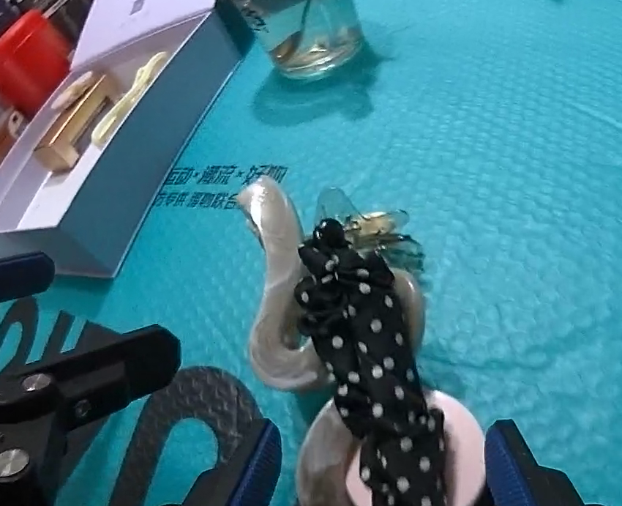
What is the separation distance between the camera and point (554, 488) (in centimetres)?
7.6

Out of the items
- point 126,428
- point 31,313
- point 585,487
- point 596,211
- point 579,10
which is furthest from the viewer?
point 31,313

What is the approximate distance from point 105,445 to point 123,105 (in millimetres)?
264

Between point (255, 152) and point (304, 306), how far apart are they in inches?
6.95

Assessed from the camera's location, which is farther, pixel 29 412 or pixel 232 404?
pixel 232 404

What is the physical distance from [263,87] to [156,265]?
0.159 metres

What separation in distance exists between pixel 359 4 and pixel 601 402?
0.356 metres

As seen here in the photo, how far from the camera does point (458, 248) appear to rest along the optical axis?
191 millimetres

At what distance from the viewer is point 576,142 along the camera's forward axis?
0.638 feet

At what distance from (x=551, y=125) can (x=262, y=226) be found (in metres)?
0.160

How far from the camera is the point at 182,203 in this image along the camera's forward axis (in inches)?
11.32

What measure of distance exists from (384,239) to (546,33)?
0.642ft

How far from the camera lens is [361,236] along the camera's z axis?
18.7 centimetres

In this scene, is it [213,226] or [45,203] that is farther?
[45,203]

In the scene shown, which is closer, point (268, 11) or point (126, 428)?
point (126, 428)

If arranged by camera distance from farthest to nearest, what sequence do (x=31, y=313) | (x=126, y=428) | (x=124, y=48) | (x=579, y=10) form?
1. (x=124, y=48)
2. (x=31, y=313)
3. (x=579, y=10)
4. (x=126, y=428)

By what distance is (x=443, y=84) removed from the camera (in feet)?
0.838

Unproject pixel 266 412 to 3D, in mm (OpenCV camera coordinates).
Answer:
(-20, 68, 185)

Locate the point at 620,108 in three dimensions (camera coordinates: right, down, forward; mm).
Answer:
(161, -84, 193)

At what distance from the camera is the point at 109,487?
0.643 ft

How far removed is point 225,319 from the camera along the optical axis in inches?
8.69

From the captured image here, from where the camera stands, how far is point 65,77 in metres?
0.455

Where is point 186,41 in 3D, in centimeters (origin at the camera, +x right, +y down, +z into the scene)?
(-10.0, -16.4, 31.4)
